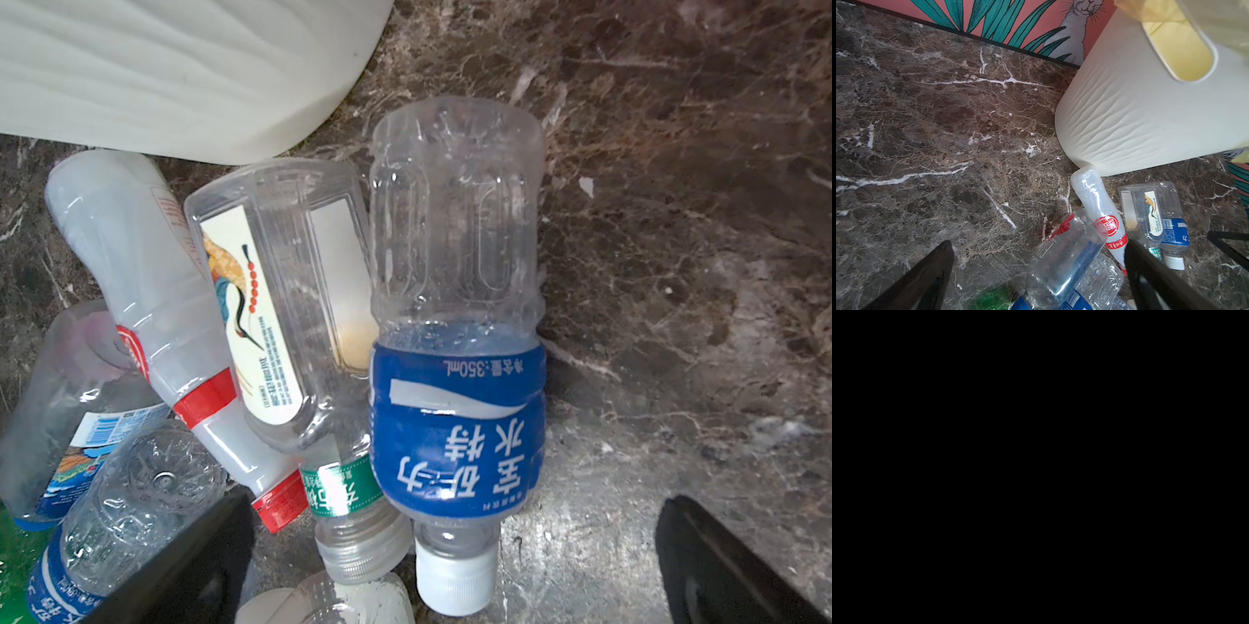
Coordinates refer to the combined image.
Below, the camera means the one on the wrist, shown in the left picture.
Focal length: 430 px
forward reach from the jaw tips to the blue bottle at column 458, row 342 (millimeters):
46
